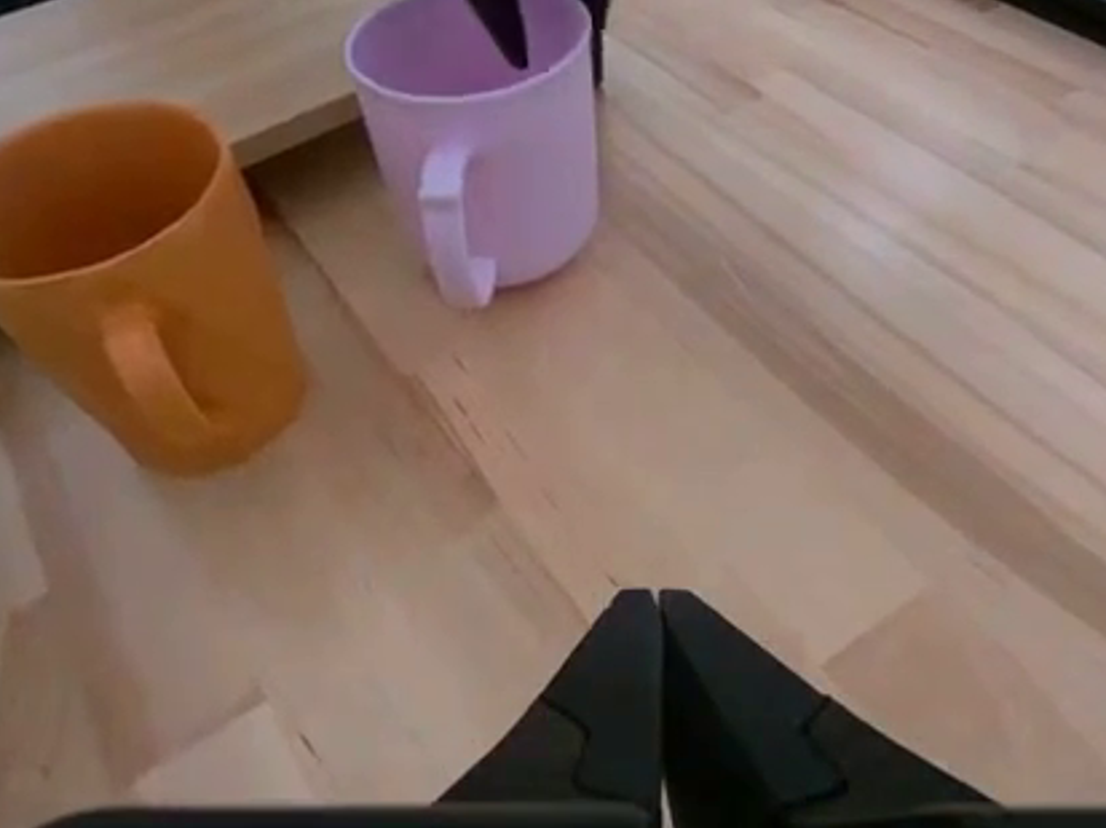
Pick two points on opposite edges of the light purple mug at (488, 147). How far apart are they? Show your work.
Actual size ≈ 8.1 cm
Opposite edges: (373, 147), (598, 147)
Apparent size = 598 - 373 = 225 px
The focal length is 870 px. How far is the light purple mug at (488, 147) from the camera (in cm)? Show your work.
Distance from the camera = focal length * actual size / apparent size = 870 * 8.1 / 225 = 31.3 cm
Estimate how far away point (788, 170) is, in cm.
39.3
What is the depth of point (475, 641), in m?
0.265
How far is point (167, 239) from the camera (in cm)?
23.7
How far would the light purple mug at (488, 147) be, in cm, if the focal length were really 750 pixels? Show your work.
Distance from the camera = focal length * actual size / apparent size = 750 * 8.1 / 225 = 27.0 cm
